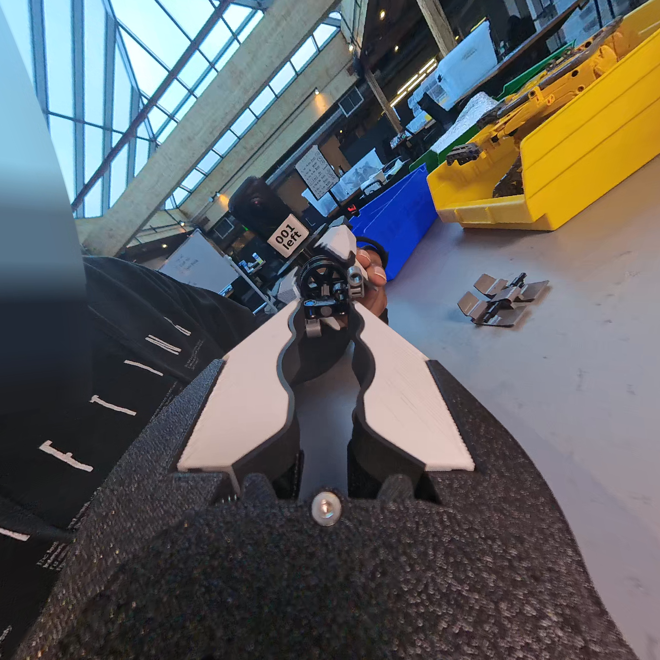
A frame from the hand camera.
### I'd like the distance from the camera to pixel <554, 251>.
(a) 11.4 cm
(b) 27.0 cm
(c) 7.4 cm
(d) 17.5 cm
(b) 27.0 cm

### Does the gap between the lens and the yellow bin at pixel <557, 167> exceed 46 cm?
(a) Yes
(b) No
(b) No

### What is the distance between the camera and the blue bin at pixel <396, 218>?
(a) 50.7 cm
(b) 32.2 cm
(a) 50.7 cm

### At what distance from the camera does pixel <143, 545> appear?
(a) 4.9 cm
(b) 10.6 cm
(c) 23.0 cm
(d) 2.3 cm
(a) 4.9 cm

